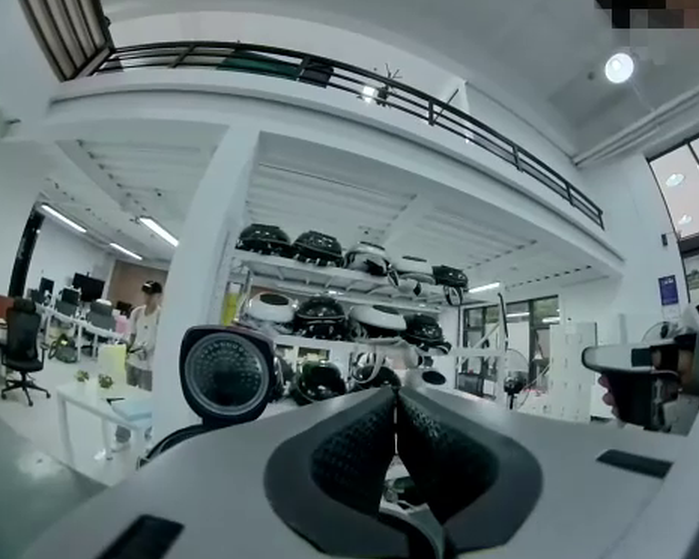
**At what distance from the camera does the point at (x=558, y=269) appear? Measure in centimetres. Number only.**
340.0

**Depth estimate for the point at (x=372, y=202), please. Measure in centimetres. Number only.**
243.3

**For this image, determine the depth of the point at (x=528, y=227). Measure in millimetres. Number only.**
1882

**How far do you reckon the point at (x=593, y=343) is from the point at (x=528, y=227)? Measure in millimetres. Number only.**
2935

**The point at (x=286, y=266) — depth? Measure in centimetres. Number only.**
130.6

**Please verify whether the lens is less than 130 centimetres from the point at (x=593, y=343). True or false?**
False.

